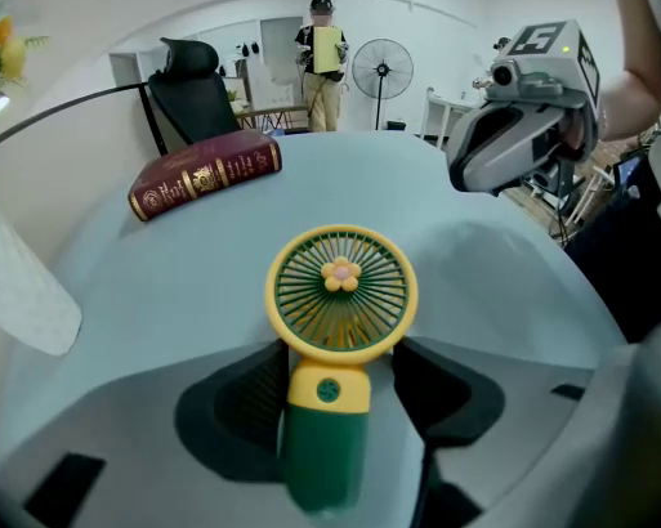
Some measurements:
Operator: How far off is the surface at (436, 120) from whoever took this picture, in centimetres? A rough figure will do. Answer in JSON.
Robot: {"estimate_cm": 233}
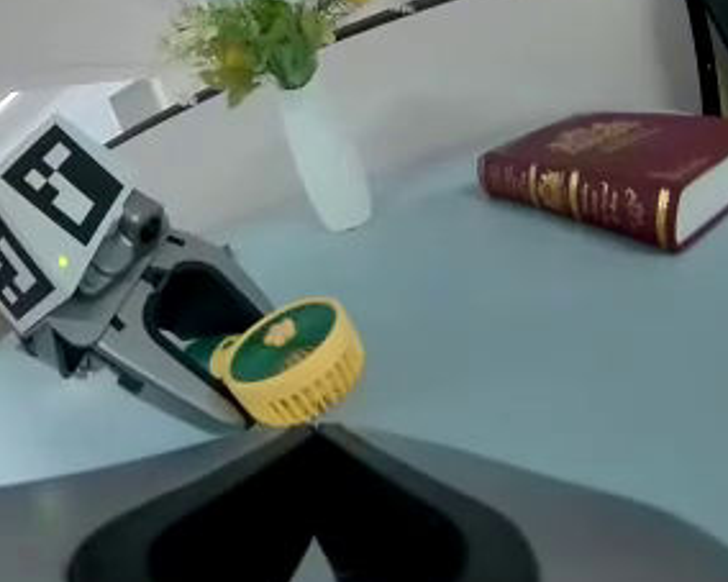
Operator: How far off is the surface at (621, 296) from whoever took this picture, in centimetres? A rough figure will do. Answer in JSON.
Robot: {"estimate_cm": 22}
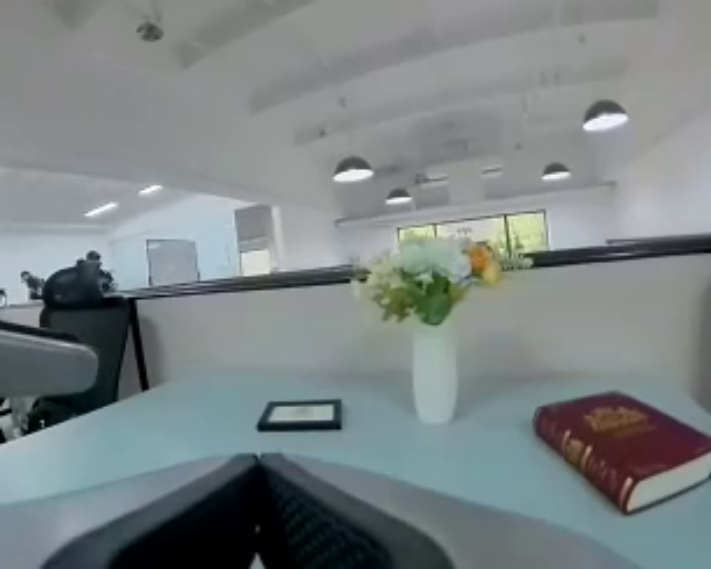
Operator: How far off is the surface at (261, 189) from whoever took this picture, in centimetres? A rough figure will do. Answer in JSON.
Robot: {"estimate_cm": 498}
